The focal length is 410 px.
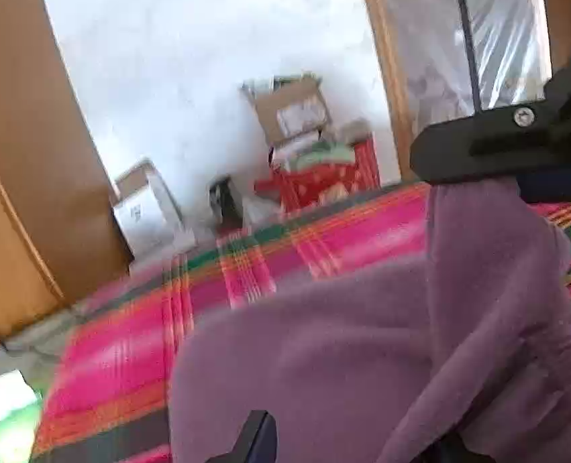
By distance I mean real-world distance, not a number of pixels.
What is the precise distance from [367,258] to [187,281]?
0.607 feet

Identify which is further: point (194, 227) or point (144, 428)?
point (194, 227)

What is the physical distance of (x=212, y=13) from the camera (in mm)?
1126

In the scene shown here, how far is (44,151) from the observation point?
3.110 feet

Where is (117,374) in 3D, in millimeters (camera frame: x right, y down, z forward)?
(-148, 114, 316)

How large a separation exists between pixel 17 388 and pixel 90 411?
227mm

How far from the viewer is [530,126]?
0.083 m

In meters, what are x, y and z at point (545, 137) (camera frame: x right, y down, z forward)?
(0.059, -0.025, 0.082)

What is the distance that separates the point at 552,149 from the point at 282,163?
1071 mm

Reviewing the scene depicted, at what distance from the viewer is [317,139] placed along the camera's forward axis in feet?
3.717

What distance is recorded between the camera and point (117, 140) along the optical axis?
127.3 centimetres

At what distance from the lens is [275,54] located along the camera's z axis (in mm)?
1197

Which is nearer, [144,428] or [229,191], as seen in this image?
[144,428]

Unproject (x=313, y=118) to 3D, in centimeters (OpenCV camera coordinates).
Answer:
(7.2, -32.4, 115.0)

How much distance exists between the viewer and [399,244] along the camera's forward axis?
0.359 meters

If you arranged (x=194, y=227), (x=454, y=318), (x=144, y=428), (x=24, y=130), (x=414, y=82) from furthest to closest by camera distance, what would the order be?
1. (x=414, y=82)
2. (x=194, y=227)
3. (x=24, y=130)
4. (x=144, y=428)
5. (x=454, y=318)

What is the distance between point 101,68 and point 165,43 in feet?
0.721

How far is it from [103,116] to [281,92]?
23.09 inches

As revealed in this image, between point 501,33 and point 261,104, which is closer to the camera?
point 261,104

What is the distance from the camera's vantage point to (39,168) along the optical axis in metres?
0.910

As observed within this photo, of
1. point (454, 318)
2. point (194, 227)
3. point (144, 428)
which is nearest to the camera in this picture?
point (454, 318)

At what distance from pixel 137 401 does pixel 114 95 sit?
1178 mm

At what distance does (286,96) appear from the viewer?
44.93 inches
